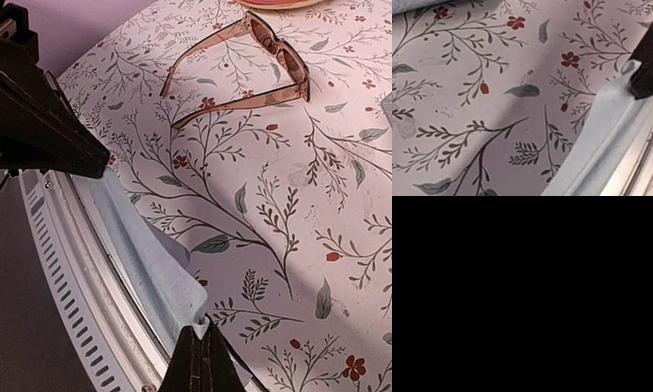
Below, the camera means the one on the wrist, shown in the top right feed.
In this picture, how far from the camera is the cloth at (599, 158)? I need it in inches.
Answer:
4.6 in
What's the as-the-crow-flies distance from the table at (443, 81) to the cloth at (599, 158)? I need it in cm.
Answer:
16.2 cm
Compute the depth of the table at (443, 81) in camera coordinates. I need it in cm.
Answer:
24.0 cm
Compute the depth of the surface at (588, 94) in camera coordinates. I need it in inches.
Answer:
10.2 in
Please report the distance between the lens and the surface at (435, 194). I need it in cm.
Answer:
20.2 cm
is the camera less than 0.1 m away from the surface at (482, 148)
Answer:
no
